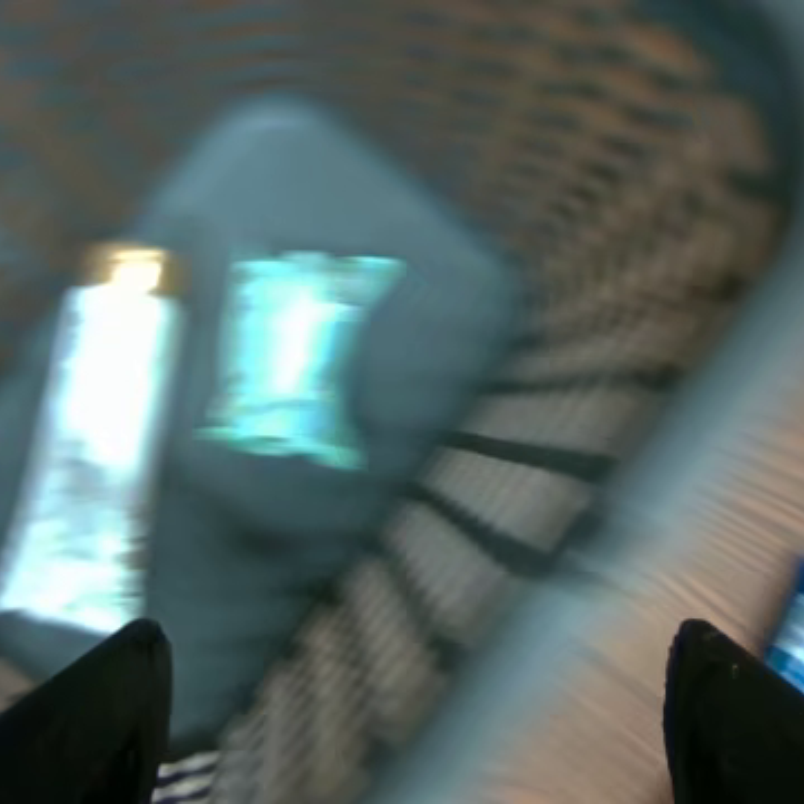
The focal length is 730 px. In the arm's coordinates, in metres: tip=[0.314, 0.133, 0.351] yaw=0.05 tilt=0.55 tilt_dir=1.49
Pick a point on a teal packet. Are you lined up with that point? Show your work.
Teal packet: pixel (304, 293)
Spot straight below the gripper: (361, 511)
Gap right in the image ≈ -0.034 m
Gap up in the image ≈ 0.119 m
Image right, in the arm's axes = (cos(yaw), sin(yaw)) = (cos(0.05), sin(0.05)) = (0.999, 0.050)
Image up, in the arm's axes = (-sin(yaw), cos(yaw)) = (-0.050, 0.999)
Move = gap right * image right + gap up * image up = -0.034 * (0.999, 0.050) + 0.119 * (-0.050, 0.999) = (-0.040, 0.117) m
Target = tip + move = (0.314, 0.133) + (-0.040, 0.117) = (0.274, 0.250) m
Distance to move = sqrt((-0.040)^2 + 0.117^2) = 0.124 m
Lined up (within 0.02 m)? 0.124 >= 0.02, so no
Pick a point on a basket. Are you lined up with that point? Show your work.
Basket: pixel (637, 155)
Spot straight below the gripper: (361, 511)
Gap right in the image ≈ 0.098 m
Gap up in the image ≈ 0.144 m
Image right, in the arm's axes = (cos(yaw), sin(yaw)) = (cos(0.05), sin(0.05)) = (0.999, 0.050)
Image up, in the arm's axes = (-sin(yaw), cos(yaw)) = (-0.050, 0.999)
Move = gap right * image right + gap up * image up = 0.098 * (0.999, 0.050) + 0.144 * (-0.050, 0.999) = (0.091, 0.149) m
Target = tip + move = (0.314, 0.133) + (0.091, 0.149) = (0.405, 0.282) m
Distance to move = sqrt(0.091^2 + 0.149^2) = 0.175 m
Lined up (within 0.02 m)? 0.175 >= 0.02, so no
